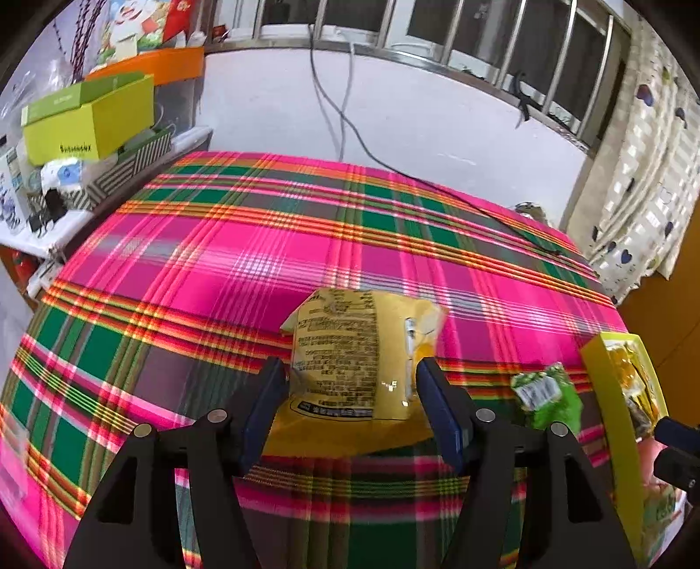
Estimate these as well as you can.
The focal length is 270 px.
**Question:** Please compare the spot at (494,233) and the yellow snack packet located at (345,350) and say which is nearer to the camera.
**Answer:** The yellow snack packet located at (345,350), by the look of it.

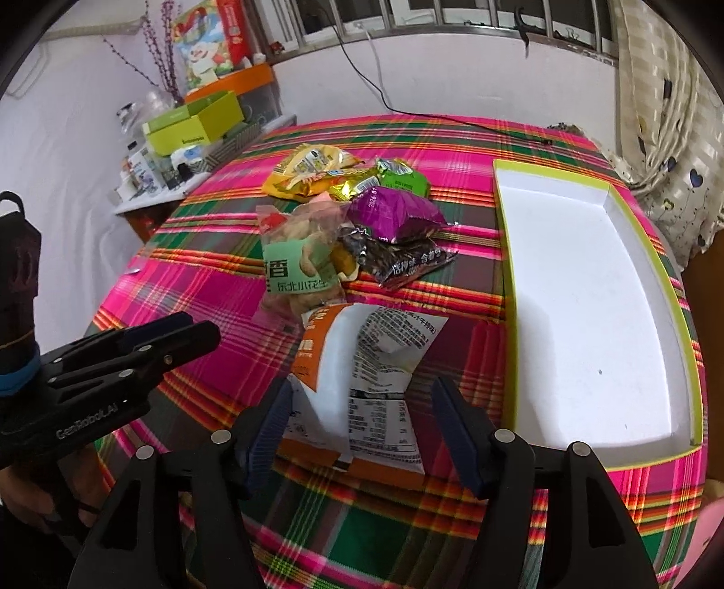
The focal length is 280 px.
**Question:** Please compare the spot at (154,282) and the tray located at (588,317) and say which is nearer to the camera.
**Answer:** The tray located at (588,317), by the look of it.

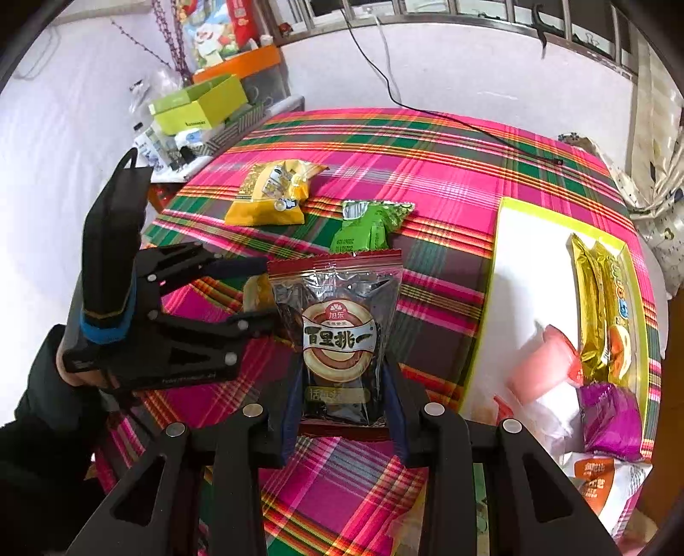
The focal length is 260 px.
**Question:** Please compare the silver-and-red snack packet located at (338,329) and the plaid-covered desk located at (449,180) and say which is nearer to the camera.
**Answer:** The silver-and-red snack packet, by the look of it.

